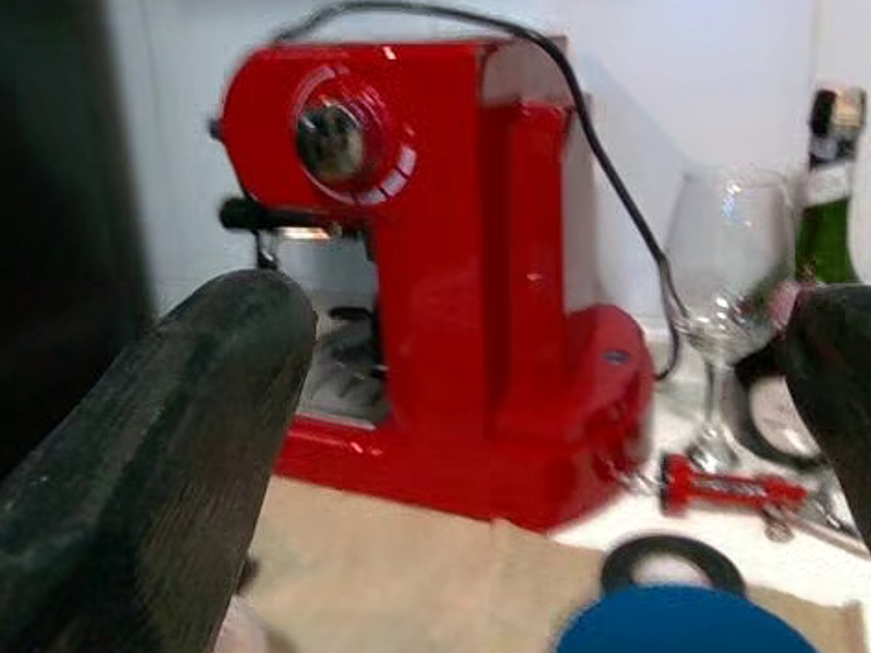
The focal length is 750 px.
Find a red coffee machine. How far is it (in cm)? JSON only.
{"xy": [487, 398], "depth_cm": 41.6}
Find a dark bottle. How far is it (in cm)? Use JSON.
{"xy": [768, 422], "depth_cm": 45.9}
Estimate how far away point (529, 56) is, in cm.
45.2
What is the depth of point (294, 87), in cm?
41.5
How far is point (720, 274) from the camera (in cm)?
45.3
